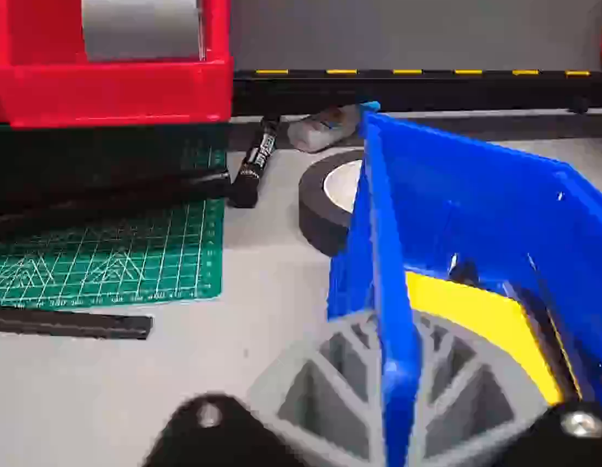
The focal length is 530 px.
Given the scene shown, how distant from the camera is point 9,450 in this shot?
0.703 feet

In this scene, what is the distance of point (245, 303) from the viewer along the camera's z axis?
285 millimetres

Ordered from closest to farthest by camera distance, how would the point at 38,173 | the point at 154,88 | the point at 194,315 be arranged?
the point at 154,88 < the point at 194,315 < the point at 38,173

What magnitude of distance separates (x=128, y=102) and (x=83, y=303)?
10.9cm

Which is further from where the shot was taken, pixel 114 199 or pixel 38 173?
pixel 38 173

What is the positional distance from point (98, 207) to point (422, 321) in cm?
28.0

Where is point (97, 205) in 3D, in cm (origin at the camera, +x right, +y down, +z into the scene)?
(-12.7, -1.6, 34.3)

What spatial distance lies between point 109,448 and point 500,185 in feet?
0.658

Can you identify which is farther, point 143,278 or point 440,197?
point 143,278

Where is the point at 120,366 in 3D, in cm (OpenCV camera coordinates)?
(-8.2, 6.1, 25.3)

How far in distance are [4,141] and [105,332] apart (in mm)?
266

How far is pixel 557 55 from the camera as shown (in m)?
0.380

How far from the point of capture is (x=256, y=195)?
363 mm

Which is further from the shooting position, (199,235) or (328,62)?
(328,62)

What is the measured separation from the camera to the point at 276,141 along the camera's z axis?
45.2 centimetres

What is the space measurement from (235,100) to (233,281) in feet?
0.790

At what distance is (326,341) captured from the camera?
0.106 meters

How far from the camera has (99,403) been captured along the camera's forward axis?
23.5cm

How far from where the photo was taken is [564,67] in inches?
15.16

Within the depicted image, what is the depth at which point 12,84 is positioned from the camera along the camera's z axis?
0.760ft

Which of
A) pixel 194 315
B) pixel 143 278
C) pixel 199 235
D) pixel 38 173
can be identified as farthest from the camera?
pixel 38 173

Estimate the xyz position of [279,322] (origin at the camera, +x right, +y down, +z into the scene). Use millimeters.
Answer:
(-11, 45, 274)

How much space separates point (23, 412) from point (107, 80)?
14.5 centimetres
